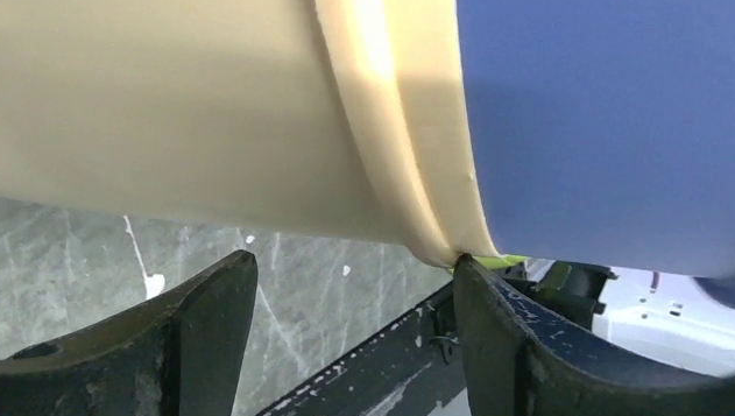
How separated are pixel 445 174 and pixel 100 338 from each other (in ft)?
0.236

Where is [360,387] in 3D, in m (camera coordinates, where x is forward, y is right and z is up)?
(0.476, -0.006, -0.169)

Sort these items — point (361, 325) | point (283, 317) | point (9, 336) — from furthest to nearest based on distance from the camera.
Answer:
point (361, 325)
point (283, 317)
point (9, 336)

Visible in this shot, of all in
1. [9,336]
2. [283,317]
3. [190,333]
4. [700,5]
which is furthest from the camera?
[283,317]

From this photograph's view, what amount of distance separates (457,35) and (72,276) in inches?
12.08

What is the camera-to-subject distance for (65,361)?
6.9 centimetres

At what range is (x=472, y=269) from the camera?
12.5 centimetres

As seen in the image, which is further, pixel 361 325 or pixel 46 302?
pixel 361 325

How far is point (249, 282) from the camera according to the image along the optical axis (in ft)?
0.460

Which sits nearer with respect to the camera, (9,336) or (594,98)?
(594,98)

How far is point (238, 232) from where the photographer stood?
0.391 metres

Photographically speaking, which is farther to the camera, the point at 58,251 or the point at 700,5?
the point at 58,251

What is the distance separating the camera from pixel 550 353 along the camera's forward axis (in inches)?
2.97

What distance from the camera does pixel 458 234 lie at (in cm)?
12.5

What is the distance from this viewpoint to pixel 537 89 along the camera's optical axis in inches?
3.52

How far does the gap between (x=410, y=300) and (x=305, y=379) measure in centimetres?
14.9

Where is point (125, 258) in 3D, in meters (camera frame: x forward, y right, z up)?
(0.332, -0.160, -0.033)

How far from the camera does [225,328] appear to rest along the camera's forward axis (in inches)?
4.60

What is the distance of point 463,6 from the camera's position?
8.3 cm

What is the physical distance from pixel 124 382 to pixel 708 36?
102mm

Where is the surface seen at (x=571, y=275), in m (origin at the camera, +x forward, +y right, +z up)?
(0.528, 0.216, -0.071)
